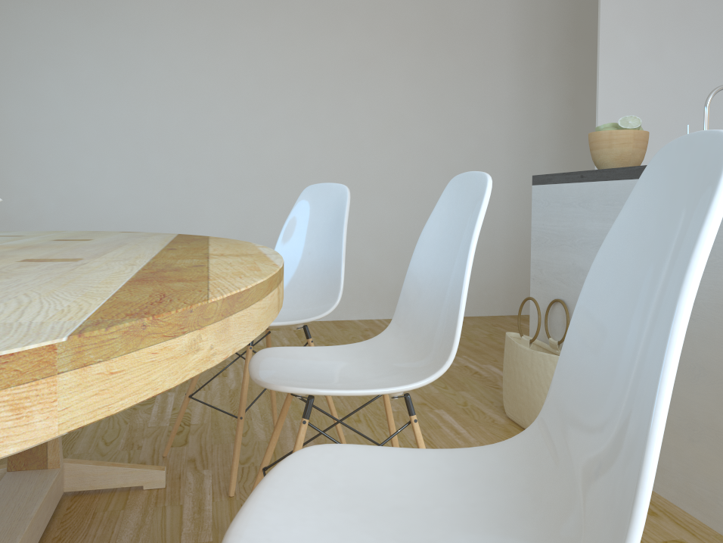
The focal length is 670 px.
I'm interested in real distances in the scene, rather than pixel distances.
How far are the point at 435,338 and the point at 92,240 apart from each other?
90cm

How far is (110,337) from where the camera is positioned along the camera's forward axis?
1.66 ft

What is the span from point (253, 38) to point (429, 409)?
2.96m

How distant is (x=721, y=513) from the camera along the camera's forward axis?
1725mm

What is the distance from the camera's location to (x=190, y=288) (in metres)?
0.74

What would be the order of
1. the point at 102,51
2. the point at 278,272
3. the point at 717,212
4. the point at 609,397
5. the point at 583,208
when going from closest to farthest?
the point at 717,212, the point at 609,397, the point at 278,272, the point at 583,208, the point at 102,51

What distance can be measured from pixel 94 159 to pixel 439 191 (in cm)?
240

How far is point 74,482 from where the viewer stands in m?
1.92

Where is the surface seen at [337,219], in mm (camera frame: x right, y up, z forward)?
(-80, 176, 2250)

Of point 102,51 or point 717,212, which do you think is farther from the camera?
point 102,51

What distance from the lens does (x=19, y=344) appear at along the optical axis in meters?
0.45

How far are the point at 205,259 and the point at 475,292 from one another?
4074 mm

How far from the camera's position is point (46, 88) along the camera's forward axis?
4.26 metres

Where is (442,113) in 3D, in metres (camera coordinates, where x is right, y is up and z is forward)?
(0.59, 1.16, 4.86)

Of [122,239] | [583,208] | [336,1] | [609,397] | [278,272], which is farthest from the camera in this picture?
[336,1]

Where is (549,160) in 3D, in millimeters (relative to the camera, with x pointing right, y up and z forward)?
(1443, 854, 5086)

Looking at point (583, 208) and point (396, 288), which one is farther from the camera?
point (396, 288)

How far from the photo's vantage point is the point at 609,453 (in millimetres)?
725

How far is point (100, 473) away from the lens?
1.94 m

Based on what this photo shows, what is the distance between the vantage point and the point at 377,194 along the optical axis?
4.81m

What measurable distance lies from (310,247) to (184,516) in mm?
949

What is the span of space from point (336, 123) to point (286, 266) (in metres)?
2.52
